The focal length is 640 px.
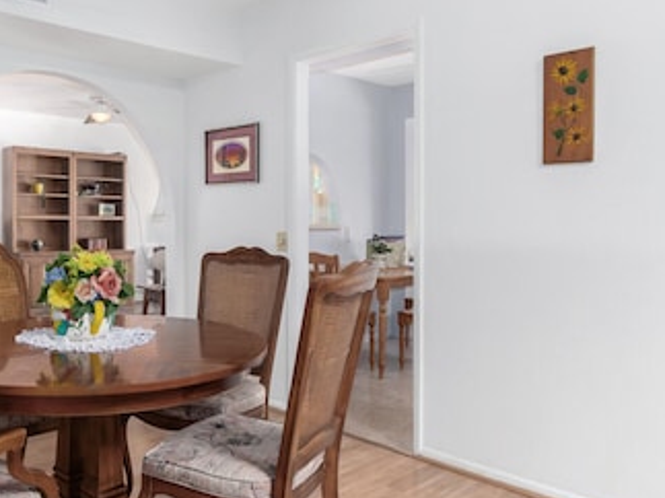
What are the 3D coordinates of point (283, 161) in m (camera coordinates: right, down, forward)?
(-0.31, -0.51, 3.73)

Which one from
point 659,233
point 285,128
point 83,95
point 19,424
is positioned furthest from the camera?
point 83,95

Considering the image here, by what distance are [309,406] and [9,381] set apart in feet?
2.48

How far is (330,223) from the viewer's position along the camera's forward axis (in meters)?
5.89

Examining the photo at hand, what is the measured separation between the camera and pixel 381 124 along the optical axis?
6334mm

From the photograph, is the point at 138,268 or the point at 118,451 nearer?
the point at 118,451

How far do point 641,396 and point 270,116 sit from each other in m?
2.31

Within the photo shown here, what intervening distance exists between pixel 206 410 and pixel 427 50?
76.6 inches

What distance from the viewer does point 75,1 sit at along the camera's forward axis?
2.99 meters

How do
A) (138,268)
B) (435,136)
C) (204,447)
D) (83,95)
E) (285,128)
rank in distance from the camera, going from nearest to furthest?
(204,447) → (435,136) → (285,128) → (83,95) → (138,268)

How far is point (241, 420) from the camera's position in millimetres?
2009

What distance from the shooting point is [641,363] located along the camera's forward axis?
260 centimetres

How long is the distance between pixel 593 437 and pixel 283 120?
2200 mm

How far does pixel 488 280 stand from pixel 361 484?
1.04 metres

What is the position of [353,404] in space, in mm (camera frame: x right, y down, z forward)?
(98, 952, 4010)

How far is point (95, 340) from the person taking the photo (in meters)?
1.96

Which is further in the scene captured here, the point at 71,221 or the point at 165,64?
the point at 71,221

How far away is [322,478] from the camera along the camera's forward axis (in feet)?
6.14

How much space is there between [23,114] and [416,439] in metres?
5.95

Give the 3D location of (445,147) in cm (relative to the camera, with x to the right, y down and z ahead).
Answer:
(49, -47, 307)

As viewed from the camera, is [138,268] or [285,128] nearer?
[285,128]

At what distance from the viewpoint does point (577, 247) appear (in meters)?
2.72

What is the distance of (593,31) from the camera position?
105 inches
